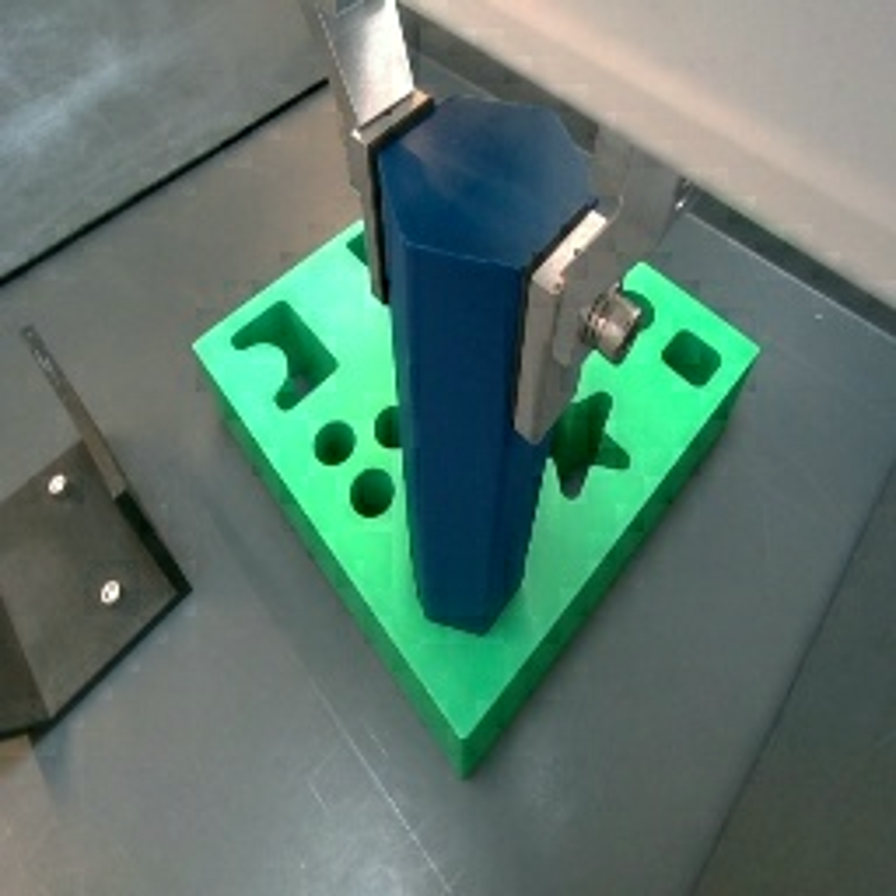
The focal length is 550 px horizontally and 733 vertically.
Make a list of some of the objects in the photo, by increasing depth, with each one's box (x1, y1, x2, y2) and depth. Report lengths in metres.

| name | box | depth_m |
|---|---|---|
| black metal bracket | [0, 326, 189, 738] | 0.305 |
| green shape sorter block | [196, 224, 760, 777] | 0.371 |

